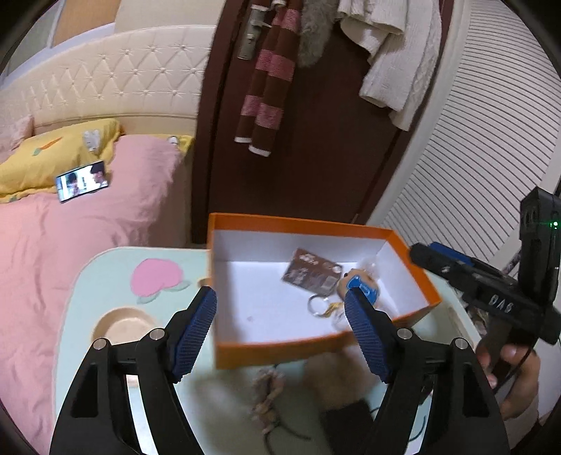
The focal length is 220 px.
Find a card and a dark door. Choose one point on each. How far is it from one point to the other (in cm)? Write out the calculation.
Card: pixel (310, 271), depth ~ 22.0 cm
Dark door: pixel (316, 140), depth ~ 71.8 cm
Gap in the image plane ~ 39.3 cm
Depth gap = 71.8 - 22.0 = 49.8 cm
Total distance = sqrt(gap in the image plane**2 + depth gap**2) = sqrt(39.3**2 + 49.8**2) = 63.4 cm
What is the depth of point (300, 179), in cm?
82.9
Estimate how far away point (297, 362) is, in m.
0.170
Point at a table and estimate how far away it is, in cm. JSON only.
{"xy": [105, 280], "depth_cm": 17.0}
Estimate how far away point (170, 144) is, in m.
0.601
